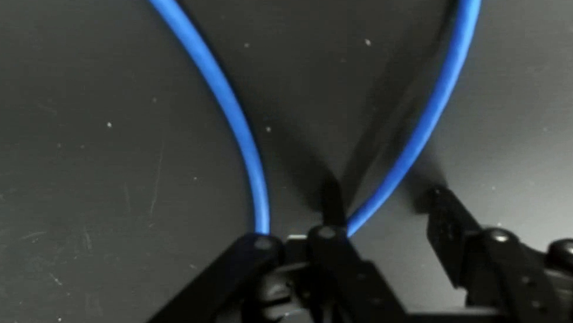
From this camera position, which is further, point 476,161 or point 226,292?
point 476,161

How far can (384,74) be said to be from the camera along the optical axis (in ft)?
0.466

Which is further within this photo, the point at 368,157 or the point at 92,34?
the point at 368,157

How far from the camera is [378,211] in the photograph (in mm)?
176

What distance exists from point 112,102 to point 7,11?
0.039 m

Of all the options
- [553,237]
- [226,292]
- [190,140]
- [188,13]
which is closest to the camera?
[226,292]

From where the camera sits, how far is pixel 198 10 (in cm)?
13.3

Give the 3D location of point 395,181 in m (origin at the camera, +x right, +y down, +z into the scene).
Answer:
(0.039, 0.007, 0.153)

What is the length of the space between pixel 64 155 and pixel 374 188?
0.386 feet

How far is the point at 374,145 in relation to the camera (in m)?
0.157

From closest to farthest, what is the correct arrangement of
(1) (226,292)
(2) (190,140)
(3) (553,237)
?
(1) (226,292), (2) (190,140), (3) (553,237)

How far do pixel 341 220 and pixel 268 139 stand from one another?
4.1 centimetres

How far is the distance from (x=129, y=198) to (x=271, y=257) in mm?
86

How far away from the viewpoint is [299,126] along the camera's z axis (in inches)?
6.06

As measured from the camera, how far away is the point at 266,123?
0.504 ft

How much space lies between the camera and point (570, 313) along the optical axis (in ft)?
0.373

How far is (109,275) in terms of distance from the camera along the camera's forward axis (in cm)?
20.1

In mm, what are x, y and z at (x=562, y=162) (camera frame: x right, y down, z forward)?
(107, 0, 161)

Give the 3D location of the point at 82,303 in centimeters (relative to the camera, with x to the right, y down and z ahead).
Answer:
(-9.8, 6.9, 21.2)

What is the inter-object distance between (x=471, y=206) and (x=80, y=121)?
154 millimetres

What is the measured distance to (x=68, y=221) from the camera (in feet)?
0.600

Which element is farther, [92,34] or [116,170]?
[116,170]
